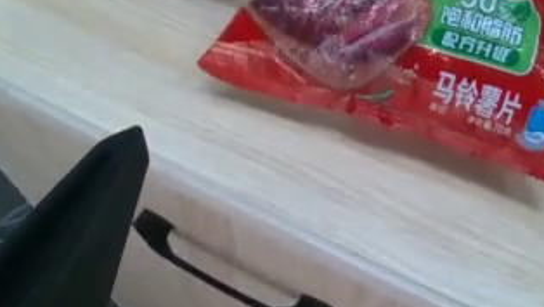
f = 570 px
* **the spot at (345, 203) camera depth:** 0.266 m
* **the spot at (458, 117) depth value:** 0.248 m
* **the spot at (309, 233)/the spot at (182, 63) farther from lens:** The spot at (182, 63)
